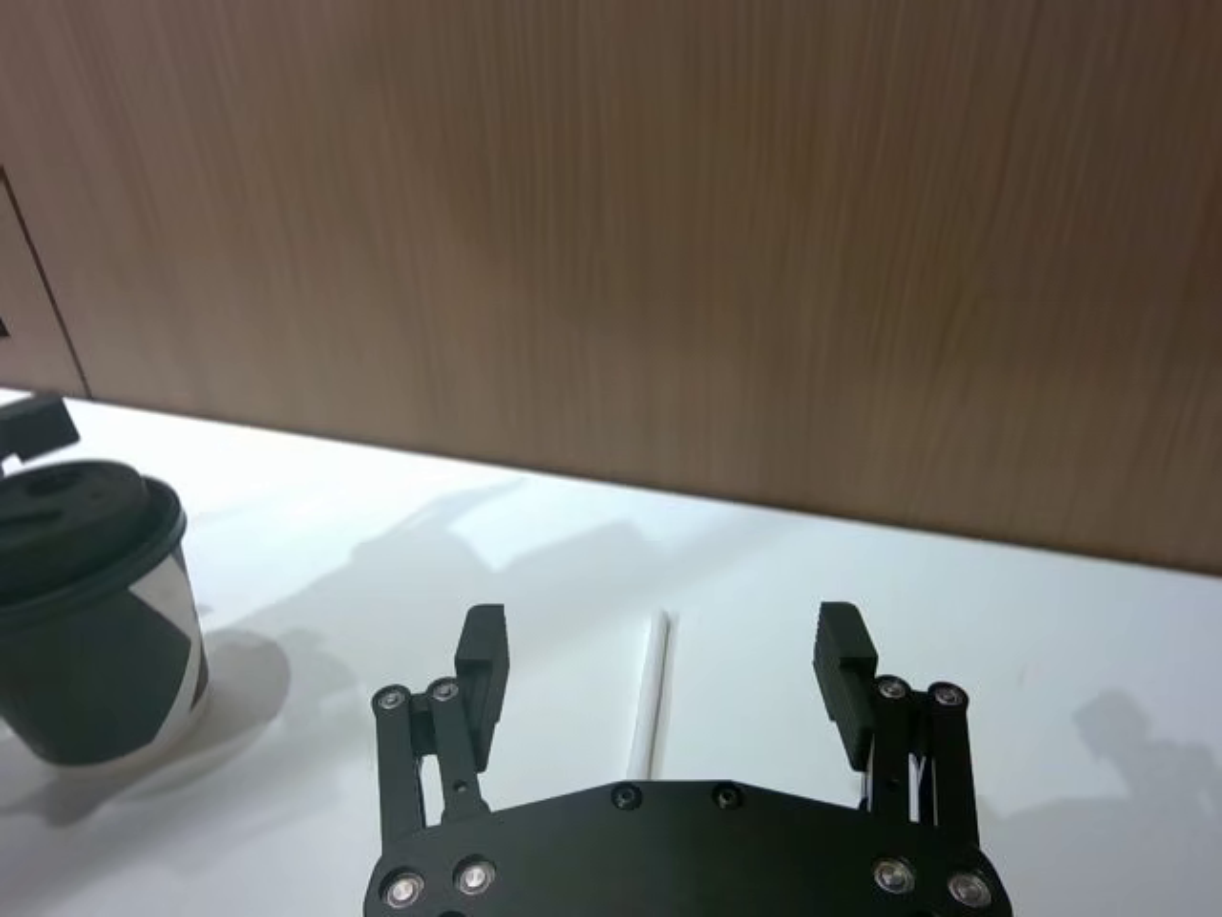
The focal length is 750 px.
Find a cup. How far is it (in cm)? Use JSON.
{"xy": [88, 610], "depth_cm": 24.9}
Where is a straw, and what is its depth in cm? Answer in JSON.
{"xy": [652, 688], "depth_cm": 32.6}
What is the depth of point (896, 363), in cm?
38.2
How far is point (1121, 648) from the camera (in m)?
0.34
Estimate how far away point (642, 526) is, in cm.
43.4
